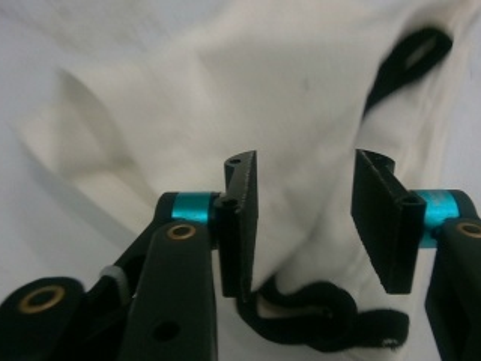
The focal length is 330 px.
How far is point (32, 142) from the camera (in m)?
0.167
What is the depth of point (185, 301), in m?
0.052
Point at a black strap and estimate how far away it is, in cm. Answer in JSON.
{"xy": [332, 328], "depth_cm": 11.2}
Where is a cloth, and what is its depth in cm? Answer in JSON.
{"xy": [254, 83], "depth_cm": 18.2}
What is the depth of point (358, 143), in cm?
16.2
